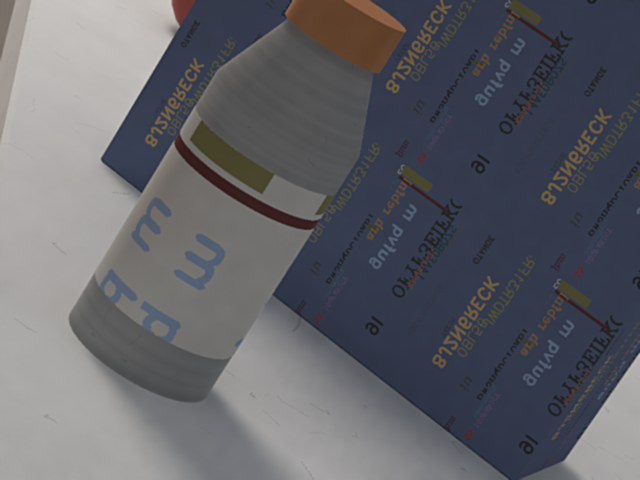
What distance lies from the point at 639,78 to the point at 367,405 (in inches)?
5.34

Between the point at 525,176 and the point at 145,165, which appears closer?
the point at 525,176

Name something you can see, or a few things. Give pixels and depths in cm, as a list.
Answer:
- bottle (235, 199): 49.9 cm

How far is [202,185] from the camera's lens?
1.642 feet

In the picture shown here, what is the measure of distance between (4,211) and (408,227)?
13.9cm

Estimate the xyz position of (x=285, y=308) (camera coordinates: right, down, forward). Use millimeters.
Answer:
(-12, 24, 652)

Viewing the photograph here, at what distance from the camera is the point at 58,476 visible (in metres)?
0.436

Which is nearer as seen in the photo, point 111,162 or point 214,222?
point 214,222

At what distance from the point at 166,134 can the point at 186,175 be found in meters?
0.171

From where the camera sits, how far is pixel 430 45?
2.075ft

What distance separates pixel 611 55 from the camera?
608 millimetres

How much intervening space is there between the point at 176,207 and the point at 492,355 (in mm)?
160

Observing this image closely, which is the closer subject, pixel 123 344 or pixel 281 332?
pixel 123 344

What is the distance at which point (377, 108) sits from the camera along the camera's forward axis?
0.640 m

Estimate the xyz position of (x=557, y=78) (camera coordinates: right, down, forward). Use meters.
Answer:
(0.077, -0.052, 0.615)

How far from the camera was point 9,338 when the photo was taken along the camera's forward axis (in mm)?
492

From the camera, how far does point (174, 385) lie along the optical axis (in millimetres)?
516

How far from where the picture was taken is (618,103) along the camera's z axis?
607mm
